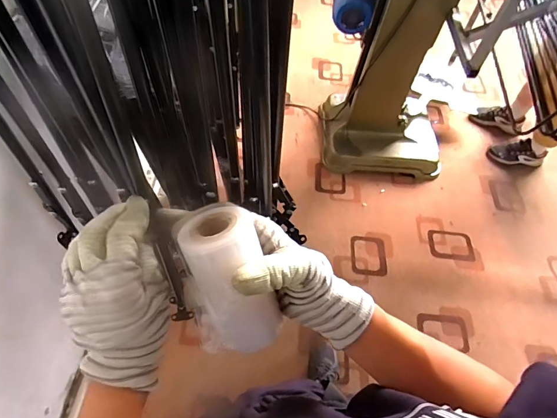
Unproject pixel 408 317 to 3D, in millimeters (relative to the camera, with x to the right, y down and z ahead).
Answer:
(483, 404, 1399)

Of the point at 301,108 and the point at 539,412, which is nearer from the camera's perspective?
the point at 539,412

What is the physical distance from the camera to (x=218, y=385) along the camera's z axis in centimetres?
111.6

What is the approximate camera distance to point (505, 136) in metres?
1.895

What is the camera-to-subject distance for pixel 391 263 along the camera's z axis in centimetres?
148.5

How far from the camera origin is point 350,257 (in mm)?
1480

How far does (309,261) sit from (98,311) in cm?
14.4

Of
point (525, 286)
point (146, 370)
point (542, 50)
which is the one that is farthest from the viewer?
point (525, 286)

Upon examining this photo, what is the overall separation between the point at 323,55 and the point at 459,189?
108.0 centimetres

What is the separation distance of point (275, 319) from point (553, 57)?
135.7 centimetres

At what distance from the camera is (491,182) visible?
1738 mm

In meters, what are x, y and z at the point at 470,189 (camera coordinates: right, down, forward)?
(0.859, -0.085, 1.726)

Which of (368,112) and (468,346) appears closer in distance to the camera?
(468,346)

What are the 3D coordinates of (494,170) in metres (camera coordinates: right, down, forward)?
(0.983, -0.172, 1.765)

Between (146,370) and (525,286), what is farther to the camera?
(525,286)

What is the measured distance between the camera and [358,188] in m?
1.668

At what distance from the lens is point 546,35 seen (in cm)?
124.7

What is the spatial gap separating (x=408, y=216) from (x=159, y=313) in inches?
58.94

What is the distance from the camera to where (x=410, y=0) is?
4.172 ft

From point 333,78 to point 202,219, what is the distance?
1.980 m

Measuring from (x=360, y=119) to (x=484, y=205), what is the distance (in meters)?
0.662

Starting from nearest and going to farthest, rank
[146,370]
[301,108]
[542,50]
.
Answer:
[146,370] < [542,50] < [301,108]

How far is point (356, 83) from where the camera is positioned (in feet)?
5.265
